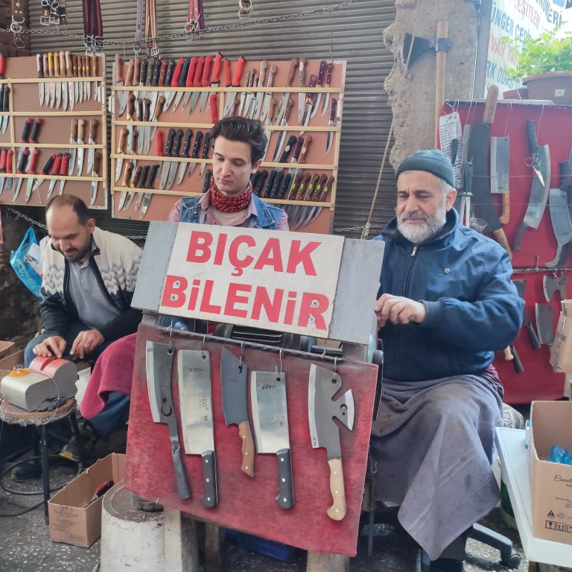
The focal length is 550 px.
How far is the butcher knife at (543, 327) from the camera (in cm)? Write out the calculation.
Edge pixels: (543, 303), (547, 345)
Real size parallel to the image plane: about 17.8 cm
Apparent size = sqrt((547 - 543)^2 + (345 - 303)^2) = 42 px
Distance from the camera = focal length * real size / apparent size = 550 * 17.8 / 42 = 233.1 cm
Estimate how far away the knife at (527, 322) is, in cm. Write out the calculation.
Edge pixels: (519, 279), (536, 350)
Real size parallel to the image plane: about 30.0 cm
Apparent size = sqrt((536 - 519)^2 + (350 - 279)^2) = 73 px
Distance from the camera = focal length * real size / apparent size = 550 * 30.0 / 73 = 226.0 cm
